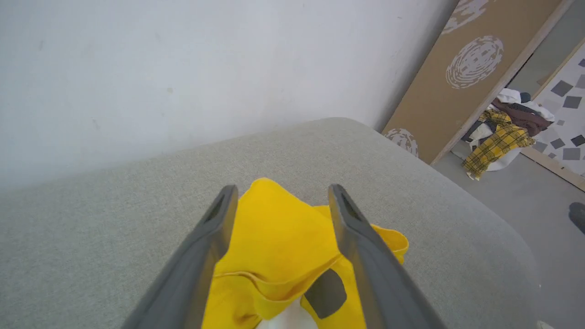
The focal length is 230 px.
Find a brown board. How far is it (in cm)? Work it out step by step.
Position in the image: (470, 73)
Endpoints: (437, 41), (496, 85)
Size in pixels = sqrt((496 - 437)^2 + (85 - 41)^2) = 74 px
Actual size ≈ 23.6 cm
Distance = focal length * actual size / size in pixels = 230 * 23.6 / 74 = 73.4 cm
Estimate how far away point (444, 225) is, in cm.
35.2
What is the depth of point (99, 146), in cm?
38.7
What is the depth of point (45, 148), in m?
0.34
